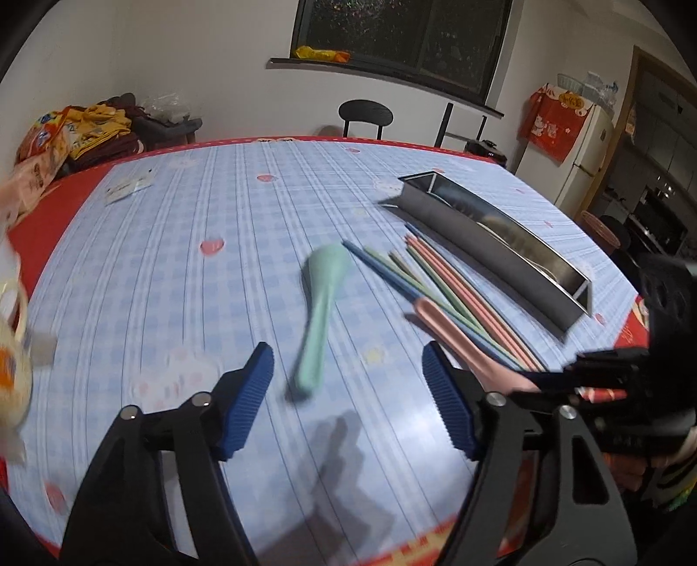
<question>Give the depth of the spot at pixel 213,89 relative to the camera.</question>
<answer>0.838 m</answer>
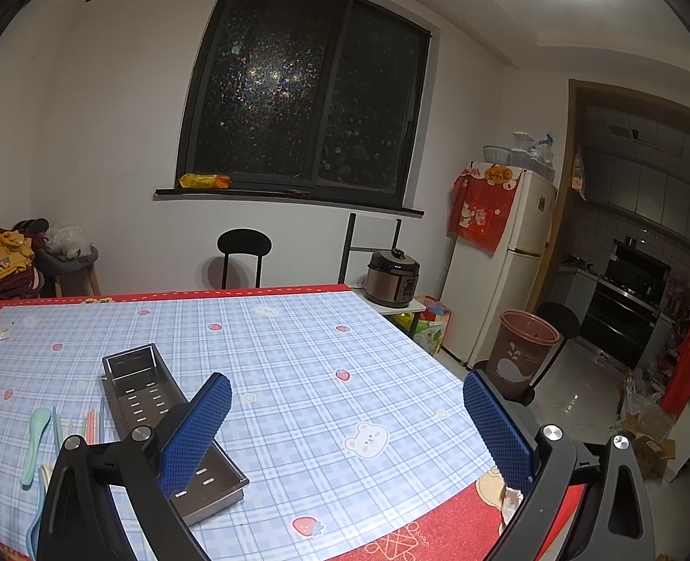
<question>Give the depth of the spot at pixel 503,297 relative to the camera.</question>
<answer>1.601 m</answer>
